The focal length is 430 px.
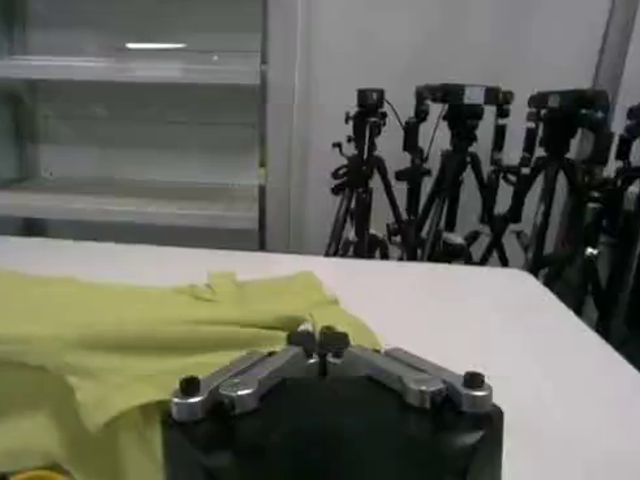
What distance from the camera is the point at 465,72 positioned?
1.542 metres

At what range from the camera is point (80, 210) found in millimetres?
1142

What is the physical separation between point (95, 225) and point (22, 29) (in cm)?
68.1

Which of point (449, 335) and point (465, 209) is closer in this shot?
point (449, 335)

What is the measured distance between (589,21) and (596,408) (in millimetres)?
1589

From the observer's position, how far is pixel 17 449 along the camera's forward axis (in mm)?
265

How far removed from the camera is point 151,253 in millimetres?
644

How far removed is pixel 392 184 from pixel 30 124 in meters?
1.259

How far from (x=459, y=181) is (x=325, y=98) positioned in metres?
0.602

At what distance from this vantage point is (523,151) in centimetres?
136.2

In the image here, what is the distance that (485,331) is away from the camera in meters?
0.458

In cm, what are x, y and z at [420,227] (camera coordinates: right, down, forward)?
(28.6, -3.5, 124.7)

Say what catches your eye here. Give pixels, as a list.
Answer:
- shirt [81, 339]

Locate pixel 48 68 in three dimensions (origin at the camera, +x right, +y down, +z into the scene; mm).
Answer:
(-676, -426, 1053)

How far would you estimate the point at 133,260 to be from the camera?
0.617 metres

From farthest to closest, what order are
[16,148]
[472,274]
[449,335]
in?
[16,148] → [472,274] → [449,335]

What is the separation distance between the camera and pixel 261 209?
3.314 ft

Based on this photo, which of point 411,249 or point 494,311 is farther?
point 411,249
